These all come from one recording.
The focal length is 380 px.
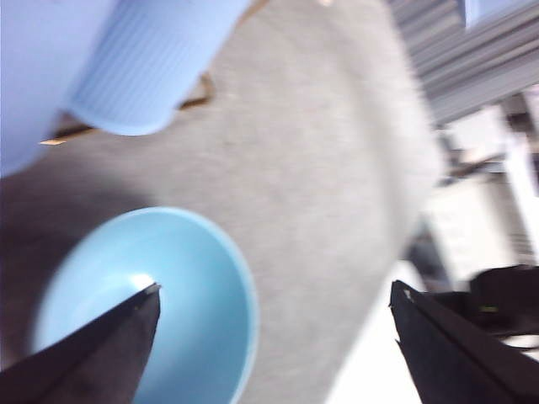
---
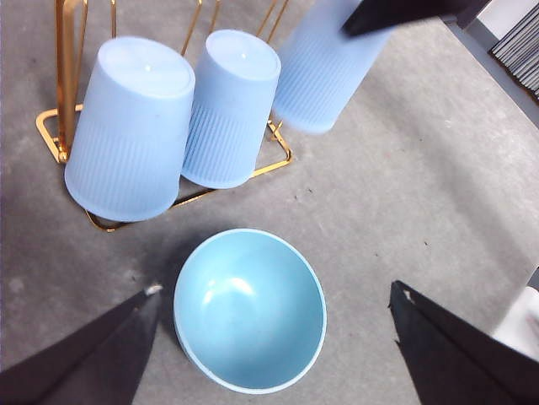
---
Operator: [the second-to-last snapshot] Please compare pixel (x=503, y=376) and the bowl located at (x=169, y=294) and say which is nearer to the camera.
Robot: That would be pixel (x=503, y=376).
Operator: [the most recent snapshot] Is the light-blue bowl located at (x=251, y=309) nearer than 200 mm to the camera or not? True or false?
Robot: false
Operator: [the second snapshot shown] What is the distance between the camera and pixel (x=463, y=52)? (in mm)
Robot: Around 843 mm.
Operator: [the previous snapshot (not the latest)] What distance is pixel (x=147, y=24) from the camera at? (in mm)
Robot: Looks like 163 mm.
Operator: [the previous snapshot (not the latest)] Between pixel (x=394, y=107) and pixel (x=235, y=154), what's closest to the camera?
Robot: That would be pixel (x=235, y=154).
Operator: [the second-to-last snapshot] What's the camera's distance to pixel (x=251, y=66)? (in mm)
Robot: Its depth is about 409 mm.
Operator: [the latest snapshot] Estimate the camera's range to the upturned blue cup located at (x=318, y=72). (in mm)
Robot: About 306 mm.
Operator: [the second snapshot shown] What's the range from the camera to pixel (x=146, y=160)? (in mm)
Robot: It's 251 mm away.
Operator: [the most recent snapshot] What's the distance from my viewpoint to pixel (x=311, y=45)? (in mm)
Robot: 300 mm.
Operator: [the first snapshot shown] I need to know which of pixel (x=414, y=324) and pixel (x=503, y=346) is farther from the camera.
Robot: Pixel (x=414, y=324) lies farther out.
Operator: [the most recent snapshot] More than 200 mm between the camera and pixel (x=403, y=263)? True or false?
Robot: true
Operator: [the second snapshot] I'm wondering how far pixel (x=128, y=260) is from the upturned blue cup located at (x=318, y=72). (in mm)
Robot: That's roughly 219 mm.
